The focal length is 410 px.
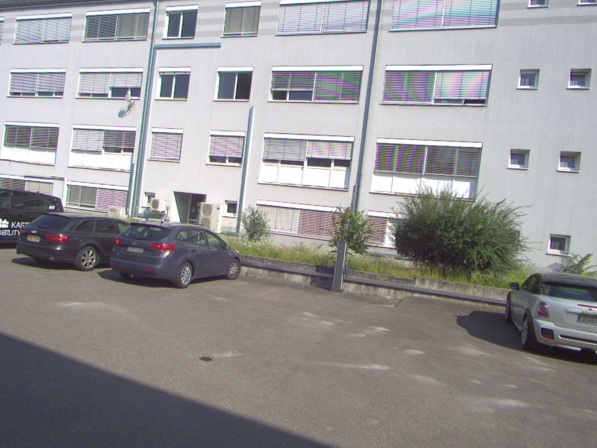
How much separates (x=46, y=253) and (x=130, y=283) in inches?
91.7

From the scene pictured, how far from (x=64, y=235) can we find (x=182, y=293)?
3.44 m

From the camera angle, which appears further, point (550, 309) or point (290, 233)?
point (290, 233)

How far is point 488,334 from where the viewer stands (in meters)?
8.62

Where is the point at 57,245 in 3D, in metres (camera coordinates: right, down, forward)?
(-5.84, 0.50, 9.59)

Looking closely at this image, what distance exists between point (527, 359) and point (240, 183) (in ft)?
49.1

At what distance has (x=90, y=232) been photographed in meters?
10.5

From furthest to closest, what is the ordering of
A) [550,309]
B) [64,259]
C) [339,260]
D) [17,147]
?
[17,147] > [339,260] > [64,259] > [550,309]

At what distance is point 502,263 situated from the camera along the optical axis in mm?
12637

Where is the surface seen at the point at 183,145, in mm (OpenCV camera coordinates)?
(-5850, -3837, 20613)

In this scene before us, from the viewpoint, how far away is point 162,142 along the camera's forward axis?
2107 cm

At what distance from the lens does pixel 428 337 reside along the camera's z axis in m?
7.63

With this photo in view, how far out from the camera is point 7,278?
7.90 meters

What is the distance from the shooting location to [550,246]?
1635 cm

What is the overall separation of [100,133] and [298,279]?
51.2 ft

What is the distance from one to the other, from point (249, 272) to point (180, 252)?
443 cm

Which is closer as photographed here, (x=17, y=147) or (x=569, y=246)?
(x=569, y=246)

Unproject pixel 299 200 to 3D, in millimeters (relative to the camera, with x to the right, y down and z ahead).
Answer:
(13, -1041, 18916)

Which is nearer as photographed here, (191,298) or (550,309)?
(550,309)

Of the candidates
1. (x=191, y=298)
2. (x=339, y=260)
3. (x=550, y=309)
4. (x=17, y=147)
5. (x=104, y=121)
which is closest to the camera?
(x=550, y=309)

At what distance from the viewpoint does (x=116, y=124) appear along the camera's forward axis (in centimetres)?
2180

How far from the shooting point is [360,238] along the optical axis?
15660 millimetres

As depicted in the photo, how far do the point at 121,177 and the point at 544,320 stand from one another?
20182 millimetres
